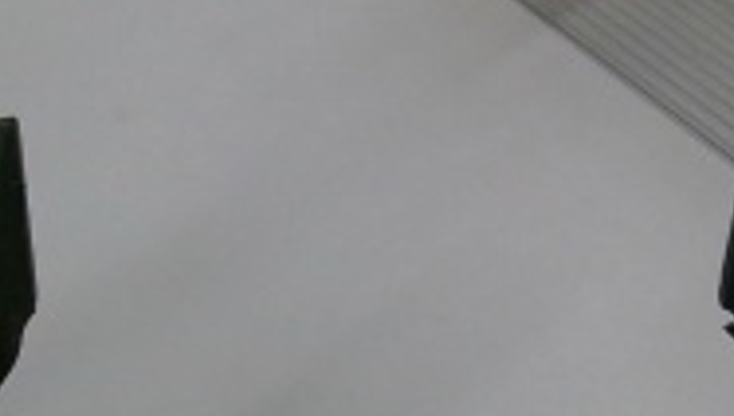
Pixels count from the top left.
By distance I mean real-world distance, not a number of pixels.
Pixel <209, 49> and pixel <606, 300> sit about 7.1 inches from each other.
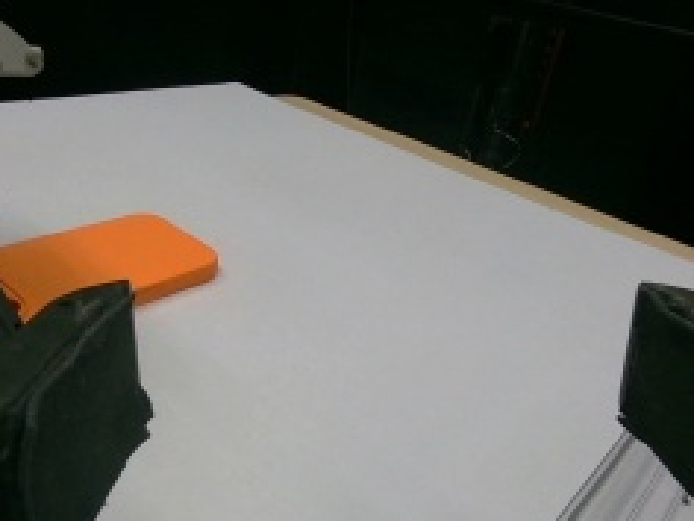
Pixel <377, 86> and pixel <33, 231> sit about 58.8 inches from each other.
